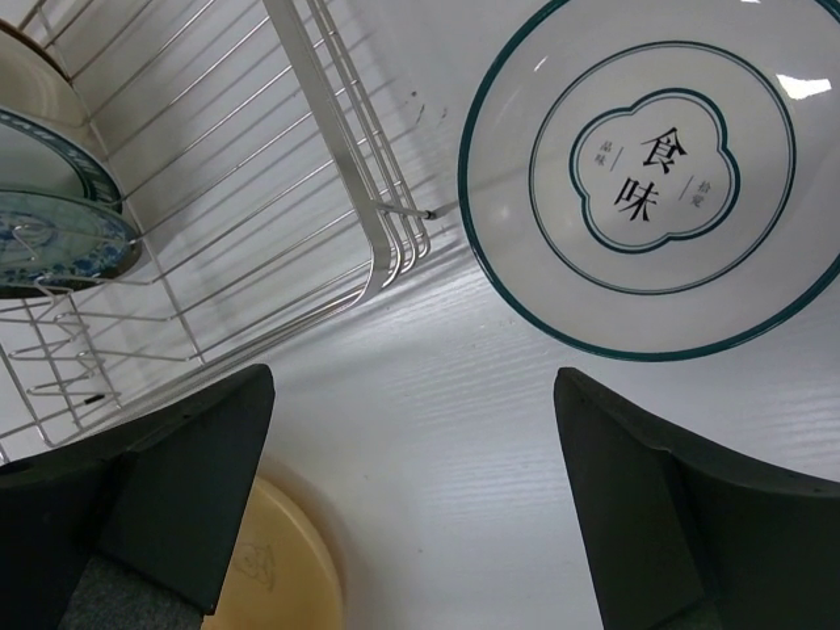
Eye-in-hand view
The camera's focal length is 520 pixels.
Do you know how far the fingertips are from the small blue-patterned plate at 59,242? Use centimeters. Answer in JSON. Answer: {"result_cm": 32.1}
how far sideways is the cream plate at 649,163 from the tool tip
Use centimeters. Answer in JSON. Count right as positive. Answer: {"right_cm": 10.9}
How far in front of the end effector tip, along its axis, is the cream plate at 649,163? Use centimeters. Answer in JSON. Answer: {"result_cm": 13.3}
